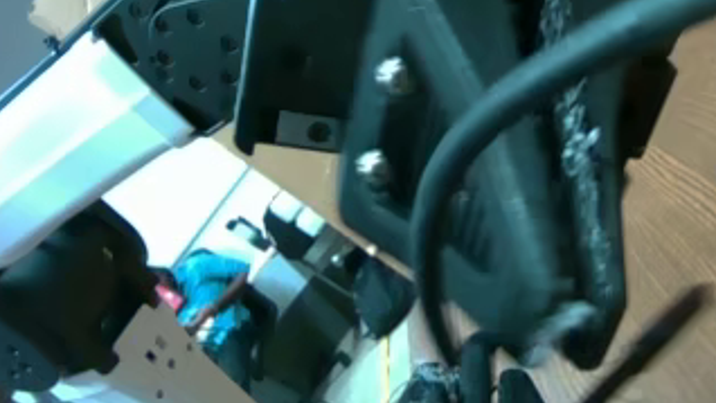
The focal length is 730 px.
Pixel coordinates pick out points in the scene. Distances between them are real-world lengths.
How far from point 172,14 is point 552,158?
17.0 cm

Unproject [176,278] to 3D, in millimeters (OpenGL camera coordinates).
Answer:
(-844, -357, -3770)

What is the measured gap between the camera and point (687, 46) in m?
0.804

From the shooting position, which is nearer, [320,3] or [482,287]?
[482,287]

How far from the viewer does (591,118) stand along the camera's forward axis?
11.6 cm

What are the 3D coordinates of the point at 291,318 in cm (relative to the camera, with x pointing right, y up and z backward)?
(-30.1, -56.0, -373.0)

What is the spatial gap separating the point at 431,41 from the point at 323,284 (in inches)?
143.09

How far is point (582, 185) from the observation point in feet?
0.359

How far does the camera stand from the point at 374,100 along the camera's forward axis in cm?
14.5

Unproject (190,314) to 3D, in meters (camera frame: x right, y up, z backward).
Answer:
(-0.775, -0.528, -3.756)

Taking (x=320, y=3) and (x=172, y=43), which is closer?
(x=320, y=3)

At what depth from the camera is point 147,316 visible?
0.471 meters

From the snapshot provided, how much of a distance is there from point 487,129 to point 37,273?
1.228ft

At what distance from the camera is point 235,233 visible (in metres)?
3.872

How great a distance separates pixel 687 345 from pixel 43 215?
0.425 metres

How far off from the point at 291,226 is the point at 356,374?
211.0 cm

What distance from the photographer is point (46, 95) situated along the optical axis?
0.314m

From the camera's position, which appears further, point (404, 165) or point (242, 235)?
point (242, 235)

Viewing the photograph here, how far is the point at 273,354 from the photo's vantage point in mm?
3742

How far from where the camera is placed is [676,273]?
1.898ft

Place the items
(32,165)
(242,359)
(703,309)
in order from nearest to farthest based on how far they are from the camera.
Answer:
(32,165) → (703,309) → (242,359)

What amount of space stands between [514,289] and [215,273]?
12.307 ft

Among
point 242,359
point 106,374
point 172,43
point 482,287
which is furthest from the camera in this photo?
point 242,359
